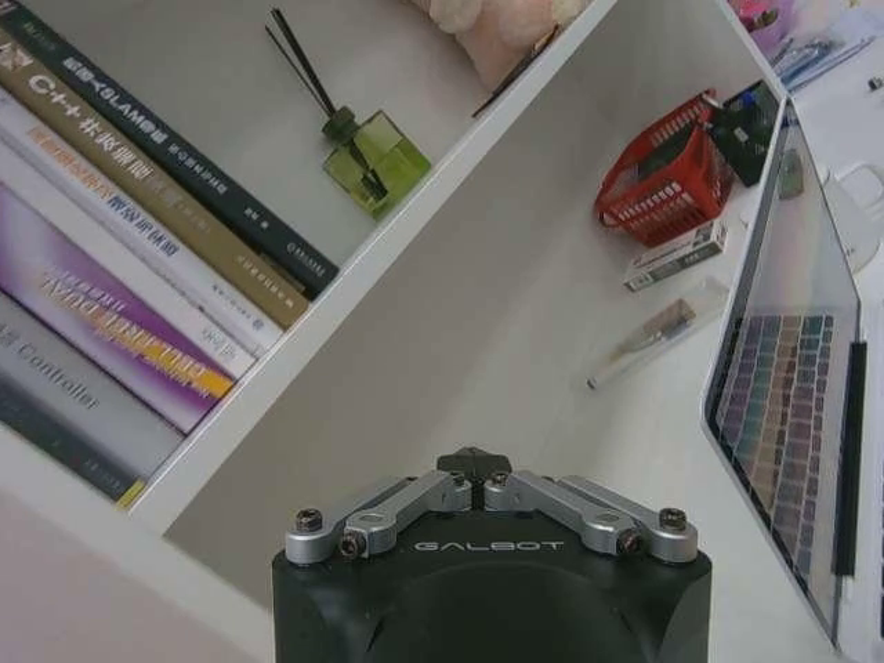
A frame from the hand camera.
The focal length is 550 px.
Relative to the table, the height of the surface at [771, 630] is 0.0 in.
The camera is 14.2 in above the table.
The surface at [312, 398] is 10.7 in above the table.
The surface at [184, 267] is 16.3 in above the table.
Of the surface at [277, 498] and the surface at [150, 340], the surface at [150, 340] is higher.
